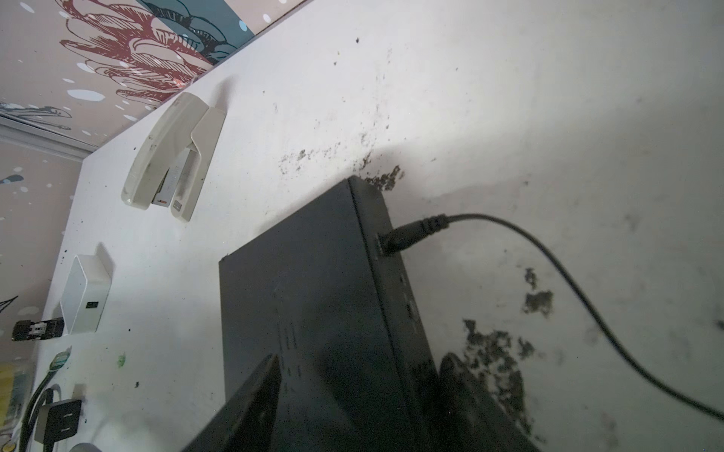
If you stood opposite the camera facing the lens, which side is the plug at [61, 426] on, left or right?
Answer: right
Mirror the photo across its vertical centre line. From the white stapler, which way is the black power lead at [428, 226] now, right or left?
Answer: left
Suppose a person claims the white stapler is farther from the lens than the black power lead. Is that person wrong or right?
Answer: right
To set a cup at the far left of the pair in the image, next to which object should it go, the plug or the black power lead?
Answer: the plug
Suppose the white stapler gets flicked horizontally so it crosses the whole picture before leaving. Does it go right or left?
Answer: right
